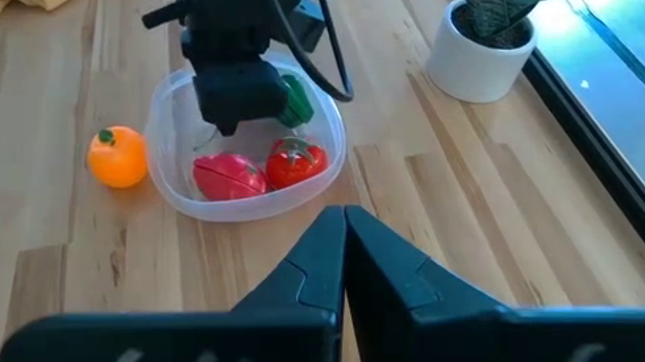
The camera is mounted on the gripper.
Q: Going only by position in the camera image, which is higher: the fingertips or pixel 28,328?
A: The fingertips.
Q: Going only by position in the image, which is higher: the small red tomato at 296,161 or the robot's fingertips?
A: The small red tomato at 296,161.
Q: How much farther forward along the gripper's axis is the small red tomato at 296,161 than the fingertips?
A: 256 mm.
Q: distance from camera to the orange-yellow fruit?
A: 372 mm.
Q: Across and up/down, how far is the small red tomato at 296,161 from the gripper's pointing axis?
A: 16 mm left / 86 mm down.
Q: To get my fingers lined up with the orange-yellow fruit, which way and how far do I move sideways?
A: 172 mm left.
